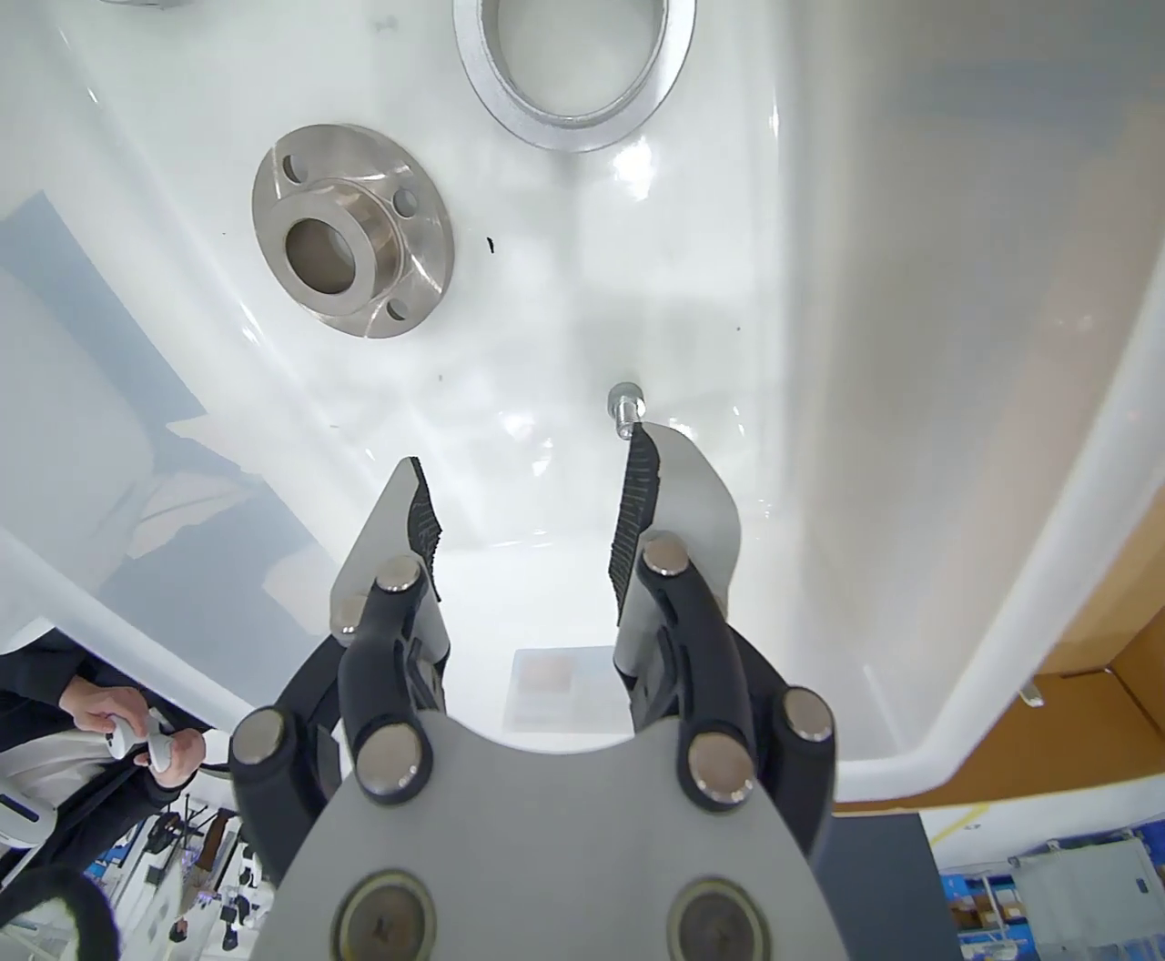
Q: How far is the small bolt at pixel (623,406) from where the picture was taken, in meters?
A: Depth: 0.152 meters.
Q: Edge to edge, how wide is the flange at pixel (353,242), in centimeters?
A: About 4.9 centimeters, judging by the image.
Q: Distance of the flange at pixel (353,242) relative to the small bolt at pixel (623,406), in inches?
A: It's about 3.6 inches.
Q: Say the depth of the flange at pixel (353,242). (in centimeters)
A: 10.5 centimeters from the camera.
